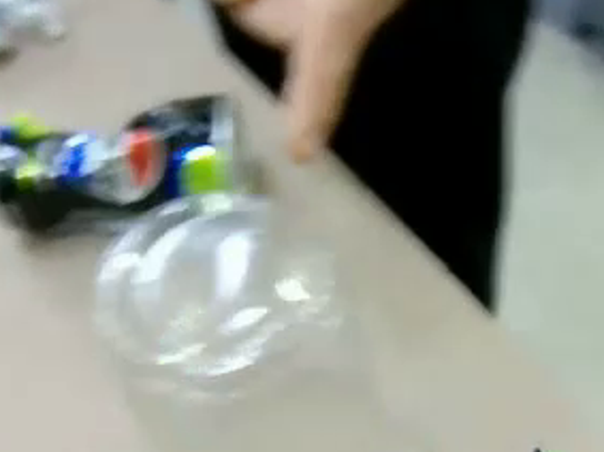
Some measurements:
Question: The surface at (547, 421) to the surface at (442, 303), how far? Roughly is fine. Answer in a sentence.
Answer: The vector from the surface at (547, 421) to the surface at (442, 303) has a length of 62 millimeters.

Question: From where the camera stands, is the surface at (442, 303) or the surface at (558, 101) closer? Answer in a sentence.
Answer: In the depth comparison of the surface at (442, 303) and the surface at (558, 101), the closer one is the surface at (442, 303).

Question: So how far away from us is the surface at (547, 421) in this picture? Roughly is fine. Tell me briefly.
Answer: The surface at (547, 421) is at a depth of 257 millimeters.

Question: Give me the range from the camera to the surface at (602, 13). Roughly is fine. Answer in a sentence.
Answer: The range from the camera to the surface at (602, 13) is 1823 millimeters.

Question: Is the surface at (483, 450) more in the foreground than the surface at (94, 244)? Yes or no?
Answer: Yes.

